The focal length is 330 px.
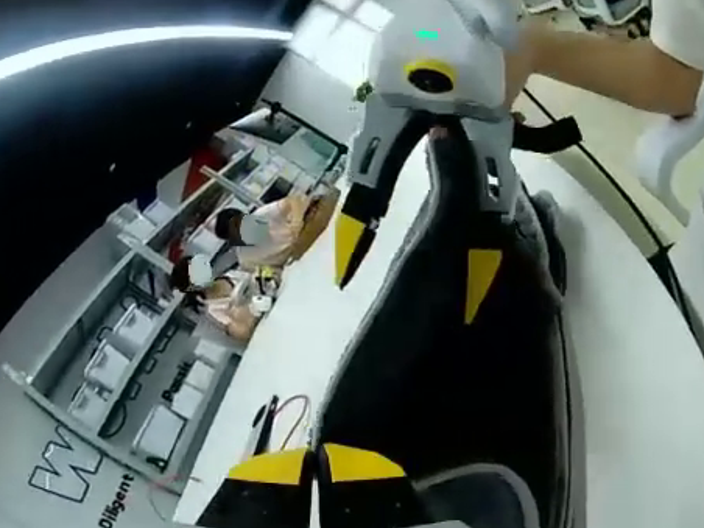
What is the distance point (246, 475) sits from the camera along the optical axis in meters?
0.08

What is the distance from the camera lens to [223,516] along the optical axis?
0.06 metres

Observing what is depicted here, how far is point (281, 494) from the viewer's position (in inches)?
2.70

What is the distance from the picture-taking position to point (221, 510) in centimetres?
5.8

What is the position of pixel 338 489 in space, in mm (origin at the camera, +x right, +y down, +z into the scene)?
(-2, 57, 70)

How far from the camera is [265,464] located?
0.08 meters

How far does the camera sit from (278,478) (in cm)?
7.6

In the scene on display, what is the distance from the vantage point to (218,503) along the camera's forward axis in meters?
0.06

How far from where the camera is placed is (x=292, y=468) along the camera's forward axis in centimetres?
8.3

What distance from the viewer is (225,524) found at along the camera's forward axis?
5.3 cm
